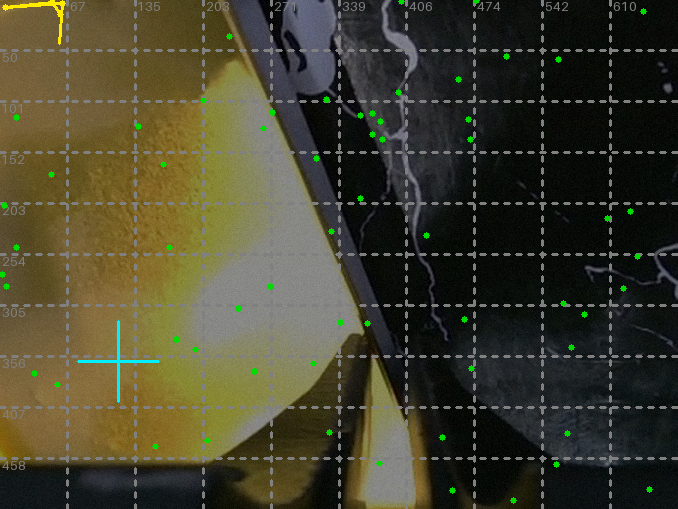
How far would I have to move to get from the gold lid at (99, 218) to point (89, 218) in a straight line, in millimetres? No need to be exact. 3 mm
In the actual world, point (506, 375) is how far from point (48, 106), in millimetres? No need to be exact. 120 mm
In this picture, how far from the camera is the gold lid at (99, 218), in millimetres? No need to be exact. 168 mm
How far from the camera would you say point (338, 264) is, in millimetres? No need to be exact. 140 mm
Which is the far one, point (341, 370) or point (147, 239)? Point (147, 239)
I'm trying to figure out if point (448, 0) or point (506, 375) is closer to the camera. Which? Point (448, 0)
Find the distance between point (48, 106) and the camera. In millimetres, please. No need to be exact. 156 mm
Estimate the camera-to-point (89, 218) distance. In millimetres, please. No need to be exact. 169 mm
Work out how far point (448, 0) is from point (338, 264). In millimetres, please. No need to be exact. 56 mm
